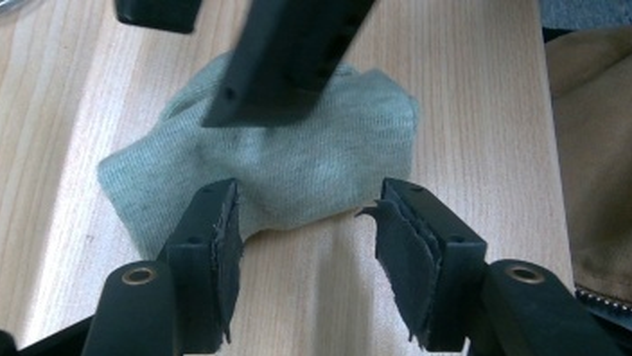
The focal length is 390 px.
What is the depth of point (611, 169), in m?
0.203
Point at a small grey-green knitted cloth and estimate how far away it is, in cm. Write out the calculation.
Position in the image: (309, 166)
Opposite edges: (100, 175), (418, 108)
Apparent size = √((418 − 100)² + (175 − 108)²) = 325 px
Actual size ≈ 8.3 cm
Depth = focal length × actual size ÷ apparent size = 390 × 8.3 ÷ 325 = 10.0 cm
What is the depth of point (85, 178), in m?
0.141
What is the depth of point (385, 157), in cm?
10.3
